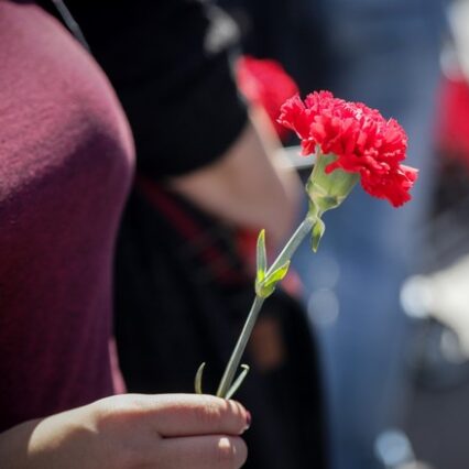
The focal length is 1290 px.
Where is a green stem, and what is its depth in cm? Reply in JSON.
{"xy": [260, 302], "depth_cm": 57.5}
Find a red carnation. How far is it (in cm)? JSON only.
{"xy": [353, 142], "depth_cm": 55.6}
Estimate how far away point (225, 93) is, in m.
0.802
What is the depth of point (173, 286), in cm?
82.6
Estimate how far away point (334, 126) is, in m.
0.557
